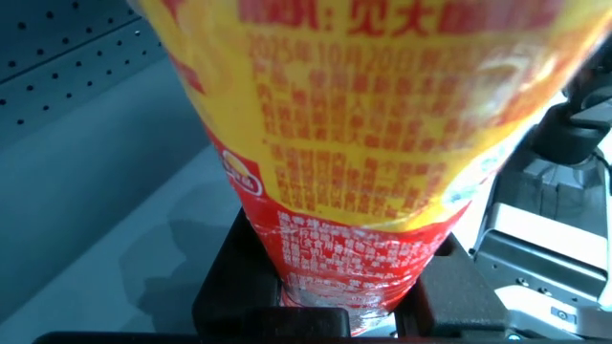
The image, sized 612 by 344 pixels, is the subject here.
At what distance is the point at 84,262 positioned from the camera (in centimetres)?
23.6

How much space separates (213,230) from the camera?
0.860 feet

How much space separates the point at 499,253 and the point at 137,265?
38.1 cm

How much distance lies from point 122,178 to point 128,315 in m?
0.12

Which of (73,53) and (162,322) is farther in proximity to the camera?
(73,53)

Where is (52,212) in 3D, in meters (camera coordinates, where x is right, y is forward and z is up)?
(-0.207, 0.256, -0.029)

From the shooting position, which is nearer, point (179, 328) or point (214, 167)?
point (179, 328)

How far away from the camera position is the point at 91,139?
305 mm

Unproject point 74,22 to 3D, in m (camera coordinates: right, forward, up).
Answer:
(-0.218, 0.295, 0.147)

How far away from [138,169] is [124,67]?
0.15 metres

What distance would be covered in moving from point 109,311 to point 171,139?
0.16 metres

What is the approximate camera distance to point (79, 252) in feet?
0.79

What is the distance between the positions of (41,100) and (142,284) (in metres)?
0.21

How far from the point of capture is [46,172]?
0.910 ft

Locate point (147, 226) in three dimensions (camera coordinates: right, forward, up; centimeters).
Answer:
(-13.0, 25.9, -4.1)

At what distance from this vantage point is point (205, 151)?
310 millimetres

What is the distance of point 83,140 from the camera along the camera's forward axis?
0.30 metres

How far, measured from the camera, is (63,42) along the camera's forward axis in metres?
0.29

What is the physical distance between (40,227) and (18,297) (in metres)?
0.05

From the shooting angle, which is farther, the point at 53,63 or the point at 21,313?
the point at 53,63

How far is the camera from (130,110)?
1.091ft
